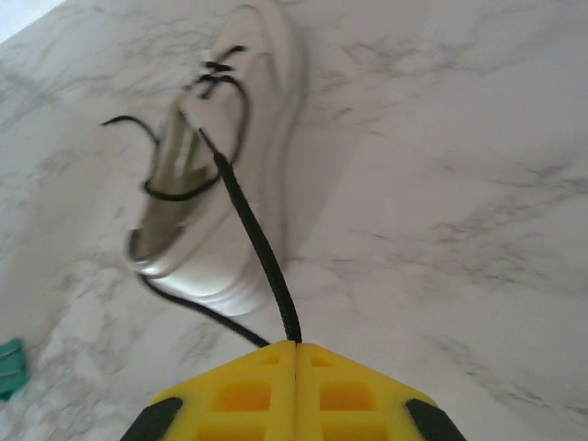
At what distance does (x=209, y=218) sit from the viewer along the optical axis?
7.34 inches

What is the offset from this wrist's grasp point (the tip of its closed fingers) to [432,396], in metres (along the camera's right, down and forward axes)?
(0.066, 0.048, 0.080)

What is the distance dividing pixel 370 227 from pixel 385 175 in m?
0.035

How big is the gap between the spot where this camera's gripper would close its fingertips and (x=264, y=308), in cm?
14.1

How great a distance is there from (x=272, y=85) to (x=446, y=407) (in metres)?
0.210

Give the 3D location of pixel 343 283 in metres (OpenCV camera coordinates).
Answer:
(0.029, 0.035, 0.213)

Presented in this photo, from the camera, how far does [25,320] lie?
352mm

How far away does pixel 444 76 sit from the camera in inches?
8.90

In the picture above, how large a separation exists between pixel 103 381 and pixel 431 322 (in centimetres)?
24.7

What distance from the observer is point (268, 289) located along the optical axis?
234 millimetres

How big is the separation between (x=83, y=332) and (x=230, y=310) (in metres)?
0.165

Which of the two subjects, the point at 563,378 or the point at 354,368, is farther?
the point at 563,378

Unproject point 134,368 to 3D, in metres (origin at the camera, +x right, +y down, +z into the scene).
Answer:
(-0.118, 0.108, 0.266)

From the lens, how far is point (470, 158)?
0.202m

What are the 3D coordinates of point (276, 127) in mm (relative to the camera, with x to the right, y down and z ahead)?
(-12, -66, 249)

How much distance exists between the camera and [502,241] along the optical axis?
7.14 inches

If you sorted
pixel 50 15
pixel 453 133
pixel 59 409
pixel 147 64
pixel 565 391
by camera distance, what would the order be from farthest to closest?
pixel 50 15, pixel 147 64, pixel 59 409, pixel 453 133, pixel 565 391

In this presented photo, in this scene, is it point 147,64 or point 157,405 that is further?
point 147,64

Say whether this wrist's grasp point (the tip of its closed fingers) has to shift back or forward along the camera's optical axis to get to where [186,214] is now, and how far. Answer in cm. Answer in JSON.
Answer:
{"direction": "forward", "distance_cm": 9.3}

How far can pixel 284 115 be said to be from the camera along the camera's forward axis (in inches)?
10.06

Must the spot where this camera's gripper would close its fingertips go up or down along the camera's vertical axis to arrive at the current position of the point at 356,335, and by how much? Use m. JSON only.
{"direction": "down", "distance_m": 0.026}

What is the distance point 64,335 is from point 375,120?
316 mm

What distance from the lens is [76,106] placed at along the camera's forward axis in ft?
1.479

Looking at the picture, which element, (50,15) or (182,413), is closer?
(182,413)

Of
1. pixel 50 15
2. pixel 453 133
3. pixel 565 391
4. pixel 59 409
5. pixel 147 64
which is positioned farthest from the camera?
pixel 50 15

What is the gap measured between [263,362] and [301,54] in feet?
0.844

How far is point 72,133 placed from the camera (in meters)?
0.432
